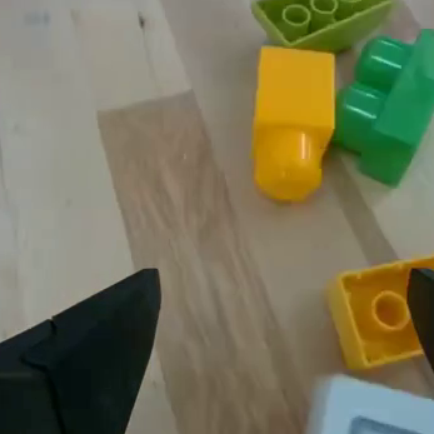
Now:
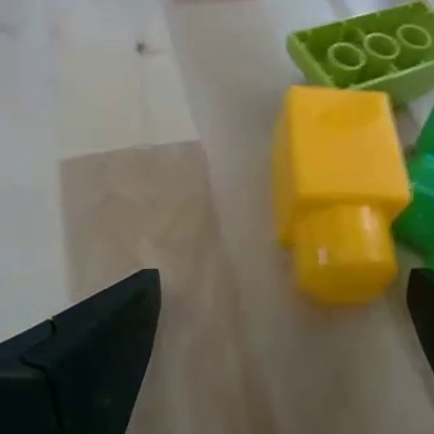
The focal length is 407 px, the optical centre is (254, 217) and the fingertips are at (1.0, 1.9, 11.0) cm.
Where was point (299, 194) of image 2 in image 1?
[257, 124]
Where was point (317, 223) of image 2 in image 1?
[268, 144]
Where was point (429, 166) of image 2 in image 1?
[356, 91]
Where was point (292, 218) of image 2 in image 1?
[255, 141]
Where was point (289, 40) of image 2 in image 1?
[253, 7]
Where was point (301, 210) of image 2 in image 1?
[258, 135]
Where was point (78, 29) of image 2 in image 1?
[93, 12]
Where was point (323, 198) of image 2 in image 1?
[272, 126]
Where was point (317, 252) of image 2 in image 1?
[271, 164]
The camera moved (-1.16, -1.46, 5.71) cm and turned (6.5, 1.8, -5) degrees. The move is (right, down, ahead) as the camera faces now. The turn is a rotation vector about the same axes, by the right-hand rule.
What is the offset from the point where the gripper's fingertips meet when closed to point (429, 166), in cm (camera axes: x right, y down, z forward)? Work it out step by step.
Same point in image 1: (356, 91)
Lens distortion: small
Without the rotation = (356, 91) rotated by (-6.5, -1.8, 5) degrees = (348, 149)
Disparity in x = 348 - 429 = -81 px
Pixels from centre = 348 - 254 = 94 px
Depth = (focal length · move right - pixels from centre · move ahead) / disparity = (407 · (-1.16) - 94 · 5.71) / (-81) = (-472.12 - 536.74) / (-81) = -1008.86 / (-81) = 12.5 cm
Right of the camera = (x - centre x) · depth / focal length = (429 - 254) · 12.5 / 407 = 5.4 cm
Down from the camera = (y - centre y) · depth / focal length = (166 - 217) · 12.5 / 407 = -1.6 cm
From the fingertips = (right, down, depth) - fingertips = (5.4, -1.6, 12.5) - (1.0, 1.9, 11.0) = (4.4, -3.5, 1.5) cm
Between the fingers? no
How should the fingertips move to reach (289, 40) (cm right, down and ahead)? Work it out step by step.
Same point in image 1: (253, 7)
Lens distortion: small
Without the rotation = (253, 7) rotated by (-6.5, -1.8, 5) degrees = (256, 63)
Disparity in x = 256 - 289 = -33 px
Pixels from centre = 256 - 254 = 2 px
Depth = (focal length · move right - pixels from centre · move ahead) / disparity = (407 · (-1.16) - 2 · 5.71) / (-33) = (-472.12 - 11.42) / (-33) = -483.54 / (-33) = 14.7 cm
Right of the camera = (x - centre x) · depth / focal length = (289 - 254) · 14.7 / 407 = 1.3 cm
Down from the camera = (y - centre y) · depth / focal length = (40 - 217) · 14.7 / 407 = -6.4 cm
From the fingertips = (right, down, depth) - fingertips = (1.3, -6.4, 14.7) - (1.0, 1.9, 11.0) = (0.3, -8.3, 3.7) cm
Between the fingers? no
